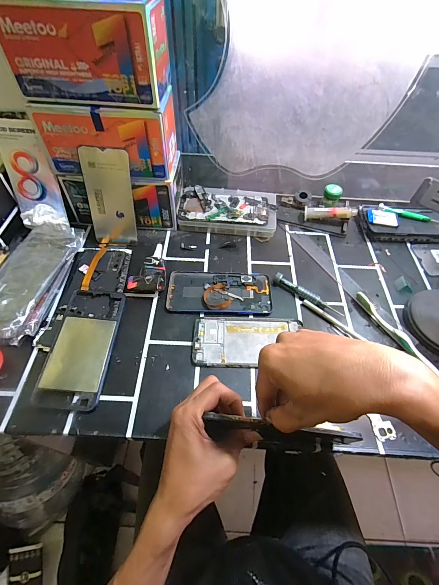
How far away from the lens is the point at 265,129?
1.569 feet

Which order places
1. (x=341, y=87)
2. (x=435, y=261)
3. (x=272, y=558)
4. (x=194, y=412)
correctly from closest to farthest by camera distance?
(x=194, y=412) < (x=272, y=558) < (x=341, y=87) < (x=435, y=261)

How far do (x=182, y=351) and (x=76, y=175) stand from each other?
315mm

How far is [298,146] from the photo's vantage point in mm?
493

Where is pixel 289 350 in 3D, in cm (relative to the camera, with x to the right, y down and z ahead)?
(5.3, 4.3, 22.2)

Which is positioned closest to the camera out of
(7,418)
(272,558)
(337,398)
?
(337,398)

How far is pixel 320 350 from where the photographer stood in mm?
210

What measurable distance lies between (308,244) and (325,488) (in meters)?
0.447

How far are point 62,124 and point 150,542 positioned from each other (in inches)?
18.97

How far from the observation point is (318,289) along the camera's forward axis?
458mm

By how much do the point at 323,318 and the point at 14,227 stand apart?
509 millimetres

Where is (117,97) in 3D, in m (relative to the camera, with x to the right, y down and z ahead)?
(-0.126, -0.241, 0.366)

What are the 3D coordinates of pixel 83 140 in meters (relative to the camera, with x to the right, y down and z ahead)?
(-0.187, -0.209, 0.406)

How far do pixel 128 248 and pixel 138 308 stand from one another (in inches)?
4.87

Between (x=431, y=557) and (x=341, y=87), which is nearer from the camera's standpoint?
(x=341, y=87)

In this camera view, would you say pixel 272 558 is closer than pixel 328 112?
Yes

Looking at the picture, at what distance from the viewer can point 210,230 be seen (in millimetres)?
522

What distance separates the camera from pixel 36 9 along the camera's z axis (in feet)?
1.007

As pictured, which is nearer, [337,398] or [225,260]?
[337,398]

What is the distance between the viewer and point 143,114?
1.237ft

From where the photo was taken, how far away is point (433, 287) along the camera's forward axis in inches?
18.23

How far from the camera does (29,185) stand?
466 millimetres

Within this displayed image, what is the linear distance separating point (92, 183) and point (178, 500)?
418 mm
